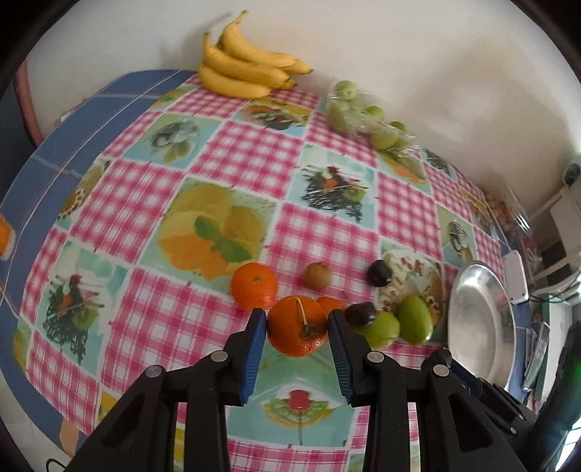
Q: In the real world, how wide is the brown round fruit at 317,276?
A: Somewhere near 26 millimetres.
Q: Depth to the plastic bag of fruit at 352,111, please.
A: Maybe 288 millimetres.
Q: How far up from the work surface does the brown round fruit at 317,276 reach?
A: Its top is 21 millimetres up.
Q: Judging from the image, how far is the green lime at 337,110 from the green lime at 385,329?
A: Around 319 millimetres, point to point.
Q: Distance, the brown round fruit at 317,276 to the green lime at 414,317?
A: Somewhere around 112 millimetres.
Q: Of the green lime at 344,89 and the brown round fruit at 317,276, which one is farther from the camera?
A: I'd go with the green lime.
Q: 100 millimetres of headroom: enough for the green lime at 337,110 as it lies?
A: Yes.
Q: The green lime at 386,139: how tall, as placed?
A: It's 48 millimetres tall.
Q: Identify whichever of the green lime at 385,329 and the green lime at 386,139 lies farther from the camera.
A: The green lime at 386,139 is the farther one.
